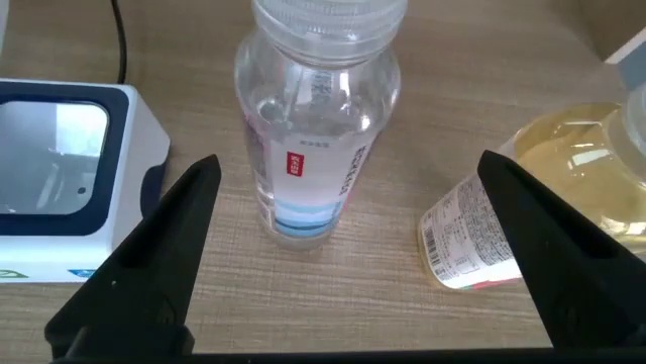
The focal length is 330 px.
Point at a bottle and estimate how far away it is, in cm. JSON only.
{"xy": [317, 69], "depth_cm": 9.4}
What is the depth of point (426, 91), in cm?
32.6
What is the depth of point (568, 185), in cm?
13.1
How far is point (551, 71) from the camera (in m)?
0.359
